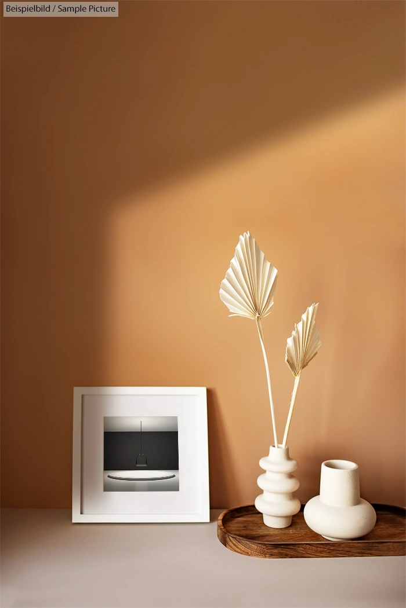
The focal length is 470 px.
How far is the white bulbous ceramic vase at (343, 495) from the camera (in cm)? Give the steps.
Edges: (339, 459), (339, 539)
Actual size ≈ 15.8 cm
Size in pixels = 539 - 459 = 80 px
Depth = focal length * actual size / size in pixels = 470 * 15.8 / 80 = 92.8 cm
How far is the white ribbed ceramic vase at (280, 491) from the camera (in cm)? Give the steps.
Edges: (273, 445), (277, 527)
Actual size ≈ 17.1 cm
Size in pixels = sqrt((277 - 273)^2 + (527 - 445)^2) = 82 px
Depth = focal length * actual size / size in pixels = 470 * 17.1 / 82 = 98.0 cm
